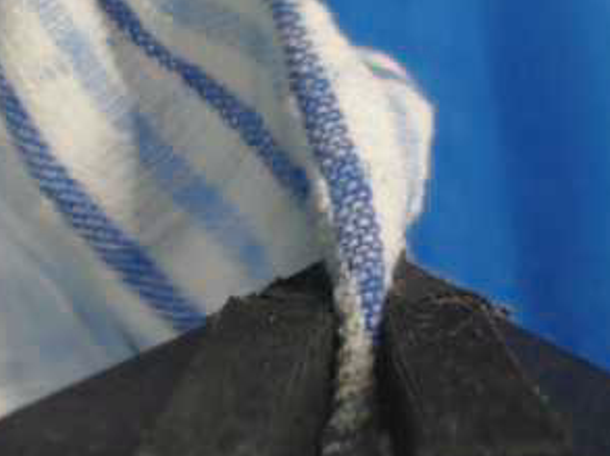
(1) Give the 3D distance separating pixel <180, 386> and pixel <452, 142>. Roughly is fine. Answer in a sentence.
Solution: A string stretched from pixel <180, 386> to pixel <452, 142> would measure 6 in.
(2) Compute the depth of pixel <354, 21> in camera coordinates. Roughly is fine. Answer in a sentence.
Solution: Seen from the camera, pixel <354, 21> lies at a depth of 10 in.
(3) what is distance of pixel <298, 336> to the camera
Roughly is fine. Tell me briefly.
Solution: The scene depth at pixel <298, 336> is 5 in.
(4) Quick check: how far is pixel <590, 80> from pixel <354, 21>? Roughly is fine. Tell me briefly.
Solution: The distance from pixel <590, 80> to pixel <354, 21> is 2 in.
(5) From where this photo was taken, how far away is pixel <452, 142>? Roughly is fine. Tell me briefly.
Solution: Looking through the camera, pixel <452, 142> is about 10 in away.
